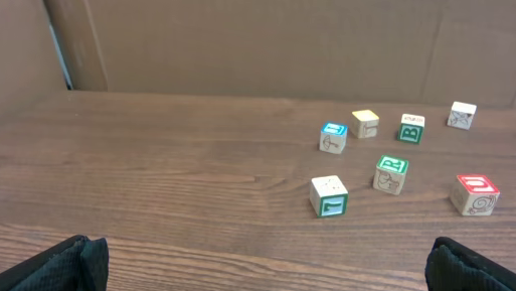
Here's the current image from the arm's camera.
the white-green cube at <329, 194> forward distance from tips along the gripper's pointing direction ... 203 mm
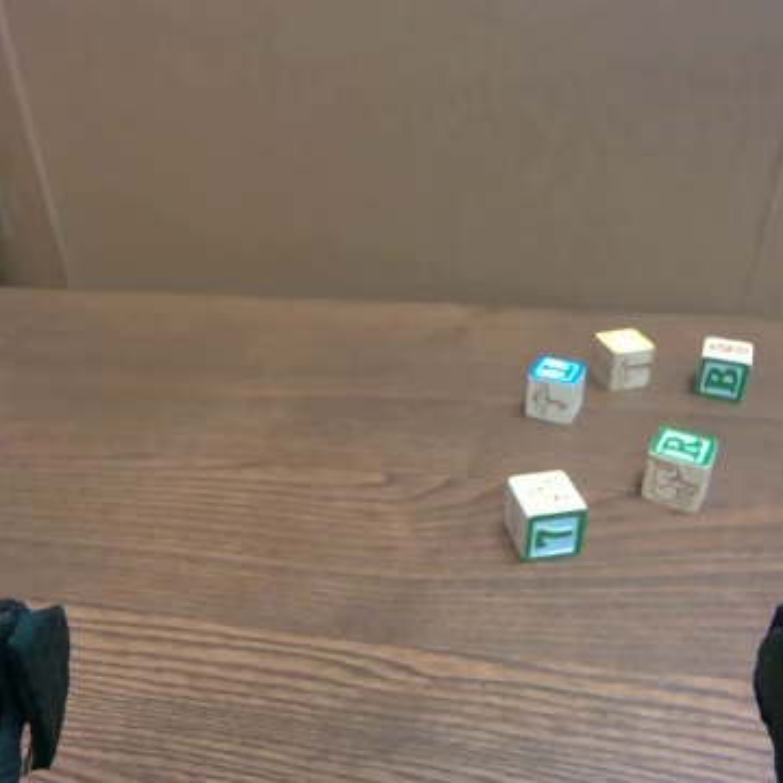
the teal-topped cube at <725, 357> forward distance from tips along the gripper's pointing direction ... 352 mm
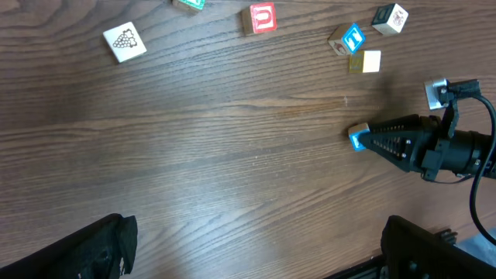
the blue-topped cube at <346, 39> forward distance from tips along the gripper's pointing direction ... 292 mm
